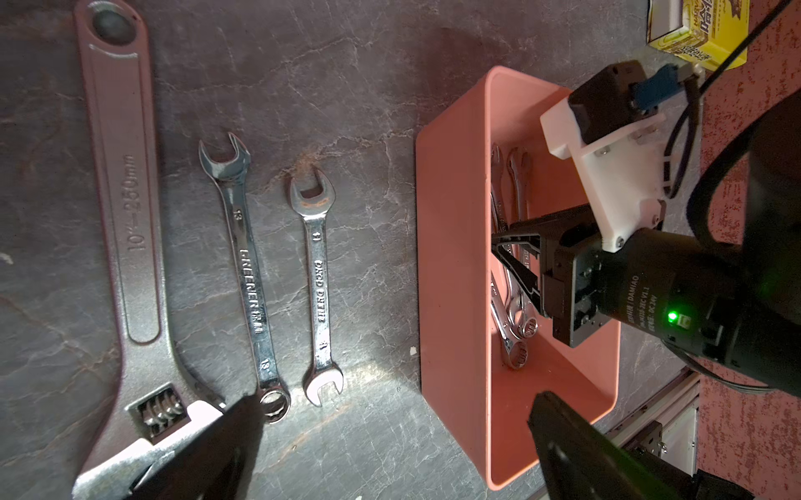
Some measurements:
does the gripper's pointing line pass within 4 centimeters of the glossy salmon-pink plastic storage box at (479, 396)
Answer:
no
